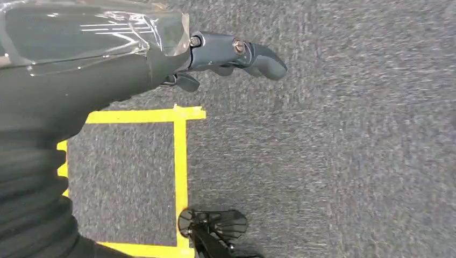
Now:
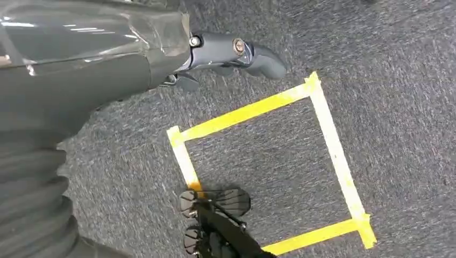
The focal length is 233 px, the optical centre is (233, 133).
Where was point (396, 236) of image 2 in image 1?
out of view
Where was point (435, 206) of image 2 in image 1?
out of view
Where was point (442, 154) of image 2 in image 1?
out of view
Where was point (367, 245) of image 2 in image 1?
out of view
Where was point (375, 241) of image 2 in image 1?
out of view
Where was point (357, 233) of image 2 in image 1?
out of view
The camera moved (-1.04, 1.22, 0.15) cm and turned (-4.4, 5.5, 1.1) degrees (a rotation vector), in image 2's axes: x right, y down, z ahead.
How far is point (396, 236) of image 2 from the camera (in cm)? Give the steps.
Match in image 1: out of view, so can't triangulate
Estimated depth ≈ 41.1 cm
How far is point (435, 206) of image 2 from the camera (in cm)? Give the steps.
Match in image 1: out of view, so can't triangulate
Estimated depth ≈ 40.7 cm
